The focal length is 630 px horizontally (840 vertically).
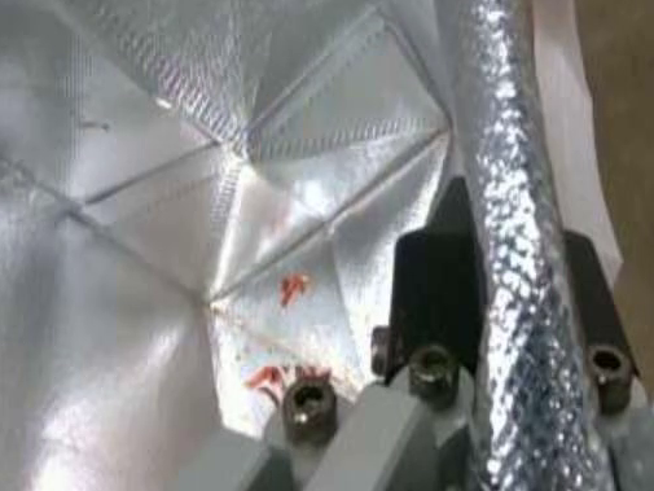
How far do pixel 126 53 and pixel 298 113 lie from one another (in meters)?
0.07

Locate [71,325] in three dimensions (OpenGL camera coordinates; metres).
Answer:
(-0.107, -0.025, -0.290)

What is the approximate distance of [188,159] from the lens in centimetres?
30.6

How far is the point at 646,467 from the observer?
83 mm

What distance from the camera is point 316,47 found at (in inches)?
10.94

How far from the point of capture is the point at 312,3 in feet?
0.86

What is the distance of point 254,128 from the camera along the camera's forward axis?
0.993 feet

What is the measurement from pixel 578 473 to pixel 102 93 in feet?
0.80

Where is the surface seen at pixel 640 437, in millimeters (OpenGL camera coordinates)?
(44, -21, -84)

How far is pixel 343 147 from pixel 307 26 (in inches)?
1.86

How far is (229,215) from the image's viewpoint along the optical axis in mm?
306

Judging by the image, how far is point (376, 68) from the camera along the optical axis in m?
0.28

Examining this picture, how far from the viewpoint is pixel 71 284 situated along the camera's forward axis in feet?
0.97

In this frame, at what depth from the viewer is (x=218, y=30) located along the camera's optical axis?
271 millimetres

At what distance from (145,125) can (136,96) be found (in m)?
0.01

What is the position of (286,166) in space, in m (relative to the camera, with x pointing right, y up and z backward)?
(-0.018, 0.029, -0.307)
